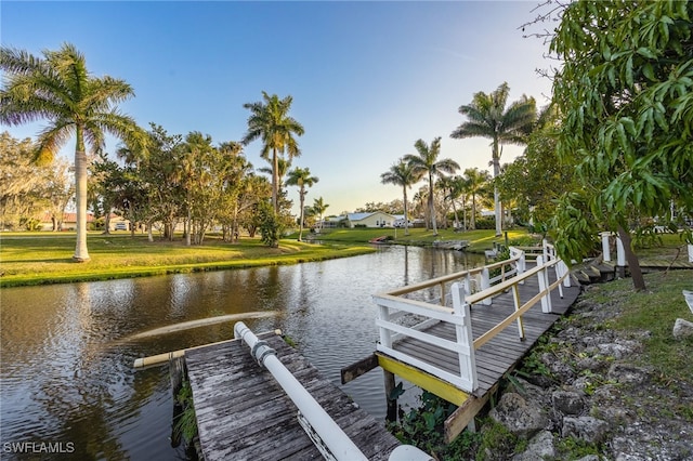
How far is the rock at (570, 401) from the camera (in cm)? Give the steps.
Opposite edges: (552, 402), (584, 402)
Real size ≈ 36.8 cm
Size in the image = 584 - 552 = 32 px
Focal length ≈ 300 px
Distance from the camera = focal length × real size / size in the image = 300 × 36.8 / 32 = 345.0 cm
